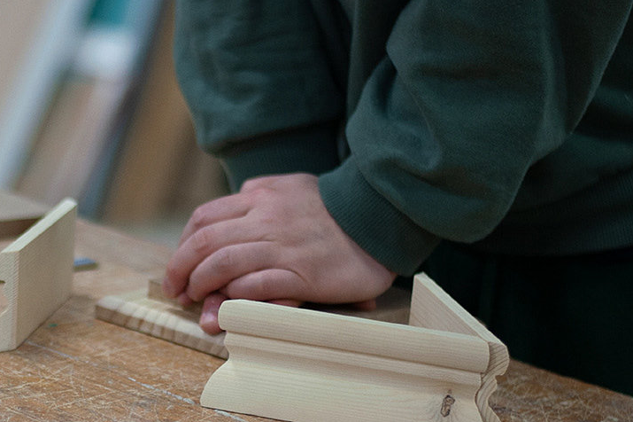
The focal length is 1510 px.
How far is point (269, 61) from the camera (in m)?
1.014
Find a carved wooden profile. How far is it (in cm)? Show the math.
Pixel: (366, 371)
Edges: (229, 356), (494, 384)
Size in the image = √((494 - 229)² + (384 - 356)²) = 266 px
Real size ≈ 14.2 cm
Depth = focal length × real size / size in the image = 1510 × 14.2 / 266 = 80.6 cm
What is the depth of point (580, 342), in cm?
99.9
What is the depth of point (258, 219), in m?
0.909
